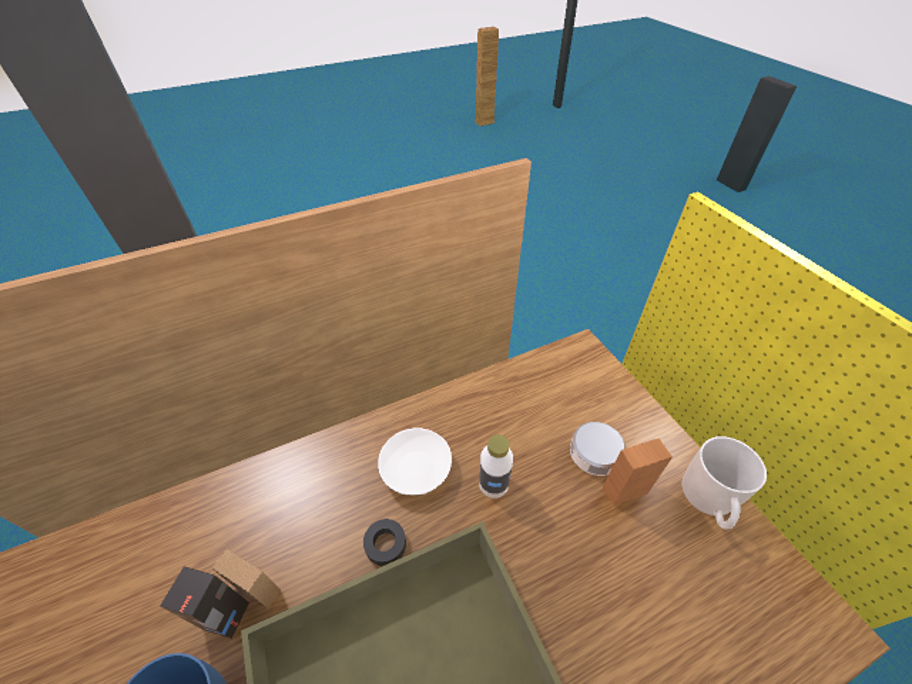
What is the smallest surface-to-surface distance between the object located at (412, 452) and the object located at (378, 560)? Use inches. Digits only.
1.5
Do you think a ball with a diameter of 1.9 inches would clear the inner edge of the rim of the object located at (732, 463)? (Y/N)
Y.
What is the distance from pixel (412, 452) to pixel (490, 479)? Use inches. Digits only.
6.1
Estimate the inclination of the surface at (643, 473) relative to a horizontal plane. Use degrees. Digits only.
89
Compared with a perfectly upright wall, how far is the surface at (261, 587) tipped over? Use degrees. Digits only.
1
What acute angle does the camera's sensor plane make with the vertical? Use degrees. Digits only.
47
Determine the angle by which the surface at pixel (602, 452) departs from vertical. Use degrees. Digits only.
90
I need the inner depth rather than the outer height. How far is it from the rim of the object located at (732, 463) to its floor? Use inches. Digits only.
3.4
